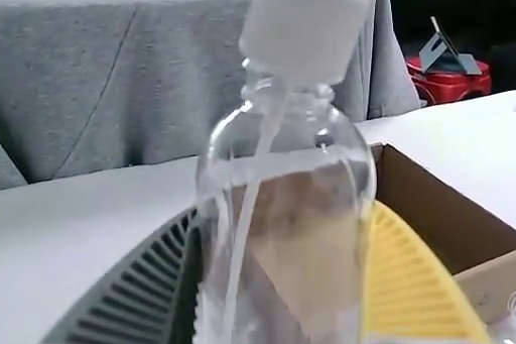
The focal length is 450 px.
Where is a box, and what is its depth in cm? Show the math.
Position in the image: (493, 256)
Edges: (391, 147), (515, 291)
Apparent size = √((515 - 391)² + (291 - 147)²) = 190 px
Physical size ≈ 13.2 cm
Depth = focal length × physical size / apparent size = 450 × 13.2 / 190 = 31.3 cm
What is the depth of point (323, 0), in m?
0.085
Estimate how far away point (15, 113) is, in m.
0.422
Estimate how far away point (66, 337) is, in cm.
7.9
